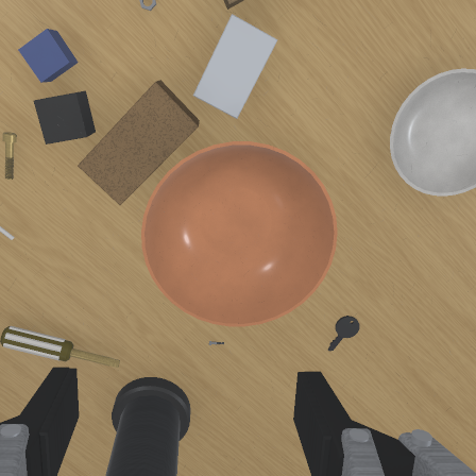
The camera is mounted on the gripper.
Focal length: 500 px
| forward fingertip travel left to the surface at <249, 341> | 0.36 m |
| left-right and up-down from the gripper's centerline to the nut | 0.04 m left, 0.17 m up |
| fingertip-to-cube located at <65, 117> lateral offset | 0.11 m left |
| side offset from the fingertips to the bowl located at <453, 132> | 0.24 m right |
